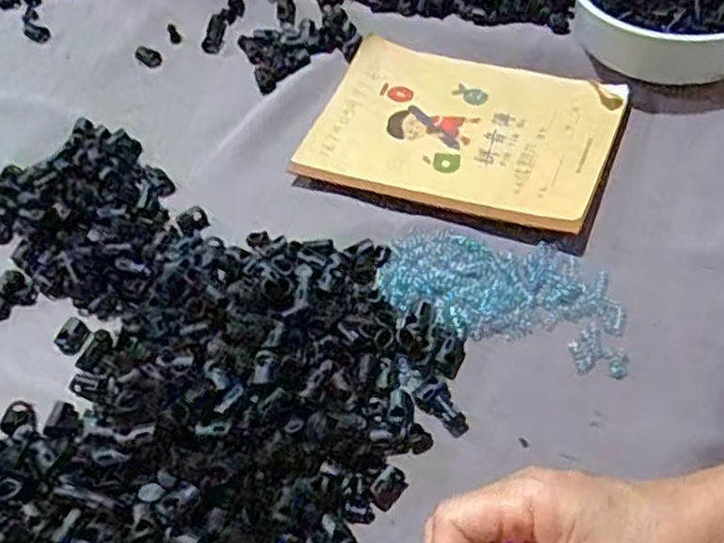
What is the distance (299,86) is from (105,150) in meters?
0.152

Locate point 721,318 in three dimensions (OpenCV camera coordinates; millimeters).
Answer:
(213, 27, 405)

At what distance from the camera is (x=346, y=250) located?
462 mm

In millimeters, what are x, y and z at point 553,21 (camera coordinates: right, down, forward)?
(150, -194, 556)

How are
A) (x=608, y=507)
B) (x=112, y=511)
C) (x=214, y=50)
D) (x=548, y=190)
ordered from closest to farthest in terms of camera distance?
(x=608, y=507)
(x=112, y=511)
(x=548, y=190)
(x=214, y=50)

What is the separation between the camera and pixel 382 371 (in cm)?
40.4

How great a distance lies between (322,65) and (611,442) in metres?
0.376

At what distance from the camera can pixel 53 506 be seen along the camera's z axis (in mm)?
365

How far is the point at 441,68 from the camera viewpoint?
55.3 centimetres

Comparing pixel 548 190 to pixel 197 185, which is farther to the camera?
pixel 197 185

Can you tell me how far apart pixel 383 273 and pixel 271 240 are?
3.32 inches

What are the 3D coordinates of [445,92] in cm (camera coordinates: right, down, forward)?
(6.3, -13.3, 53.8)

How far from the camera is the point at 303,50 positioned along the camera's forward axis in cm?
59.9

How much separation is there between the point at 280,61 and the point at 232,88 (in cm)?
4.5

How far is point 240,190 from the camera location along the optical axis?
0.526 metres

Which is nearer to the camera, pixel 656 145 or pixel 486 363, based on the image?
pixel 486 363

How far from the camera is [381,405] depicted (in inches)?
15.44

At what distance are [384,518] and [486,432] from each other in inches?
2.78

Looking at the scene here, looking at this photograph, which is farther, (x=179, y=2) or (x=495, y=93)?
(x=179, y=2)

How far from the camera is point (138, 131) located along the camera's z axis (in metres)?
0.579

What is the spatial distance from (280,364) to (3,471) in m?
0.154

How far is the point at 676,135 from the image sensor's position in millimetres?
491

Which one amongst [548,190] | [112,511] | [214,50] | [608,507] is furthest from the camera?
[214,50]
